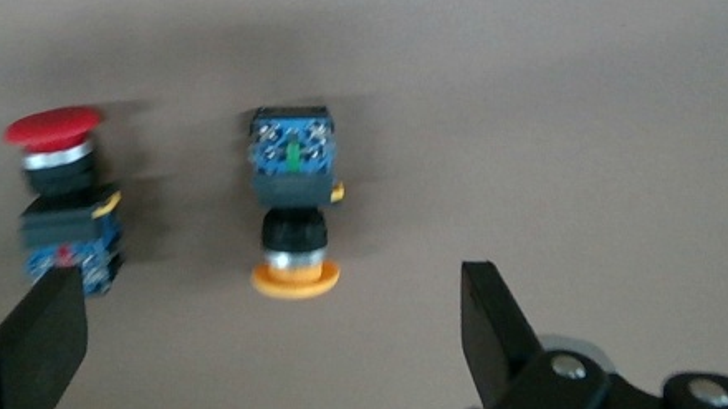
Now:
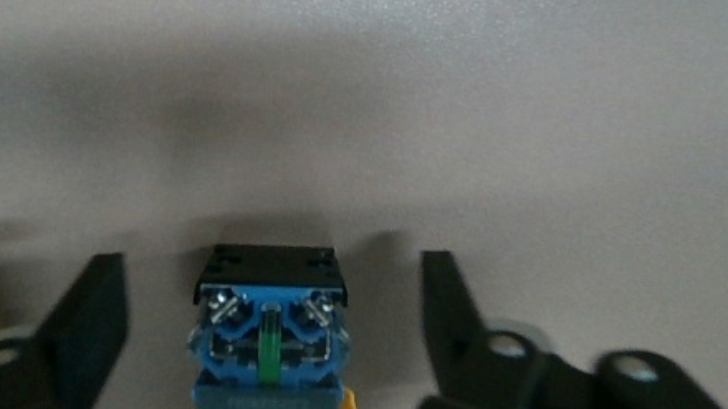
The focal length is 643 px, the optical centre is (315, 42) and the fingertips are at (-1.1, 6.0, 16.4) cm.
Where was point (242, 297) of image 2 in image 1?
[276, 126]
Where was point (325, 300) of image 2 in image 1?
[321, 126]
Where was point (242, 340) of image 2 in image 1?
[278, 149]
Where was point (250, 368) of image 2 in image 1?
[283, 164]
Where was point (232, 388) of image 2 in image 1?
[273, 175]
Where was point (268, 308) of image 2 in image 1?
[291, 132]
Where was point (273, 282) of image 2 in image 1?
[293, 117]
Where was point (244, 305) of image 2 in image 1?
[278, 130]
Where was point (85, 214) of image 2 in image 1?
[182, 94]
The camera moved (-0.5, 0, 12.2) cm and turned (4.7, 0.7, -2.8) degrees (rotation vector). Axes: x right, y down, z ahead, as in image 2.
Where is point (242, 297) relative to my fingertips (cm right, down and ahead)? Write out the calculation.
In image 1: (276, 126)
Lens distortion: small
Corrected for the turn = (276, 126) rotated by (-4.7, -0.7, 2.8) degrees = (262, 178)
Parallax in y = 178 − 297 = -119 px
Pixels from centre = 178 − 42 = 136 px
Depth = (focal length × move down − pixels from centre × move ahead) ÷ parallax = (643 × 0 − 136 × 12.2) ÷ (-119) = (0 − 1659.2) ÷ (-119) = -1659.2 ÷ (-119) = 13.9 cm
Right of the camera = (x − centre x) × depth ÷ focal length = (242 − 315) × 13.9 ÷ 643 = -1.6 cm
Down from the camera = (y − centre y) × depth ÷ focal length = (297 − 42) × 13.9 ÷ 643 = 5.5 cm
Offset = (right, down, depth) − fingertips = (-1.6, 5.5, 13.9) − (-1.1, 6.0, 16.4) = (-0.5, -0.5, -2.5) cm
Is that point where the fingertips would close? yes
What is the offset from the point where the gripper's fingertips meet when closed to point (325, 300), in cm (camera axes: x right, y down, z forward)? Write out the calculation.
In image 1: (321, 126)
Lens distortion: small
Corrected for the turn = (321, 126) rotated by (-4.7, -0.7, 2.8) degrees = (308, 180)
Parallax in y = 180 − 300 = -120 px
Pixels from centre = 180 − 42 = 138 px
Depth = (focal length × move down − pixels from centre × move ahead) ÷ parallax = (643 × 0 − 138 × 12.2) ÷ (-120) = (0 − 1683.6) ÷ (-120) = -1683.6 ÷ (-120) = 14.0 cm
Right of the camera = (x − centre x) × depth ÷ focal length = (325 − 315) × 14.0 ÷ 643 = 0.2 cm
Down from the camera = (y − centre y) × depth ÷ focal length = (300 − 42) × 14.0 ÷ 643 = 5.6 cm
Offset = (right, down, depth) − fingertips = (0.2, 5.6, 14.0) − (-1.1, 6.0, 16.4) = (1.3, -0.4, -2.4) cm
Is that point where the fingertips would close? yes
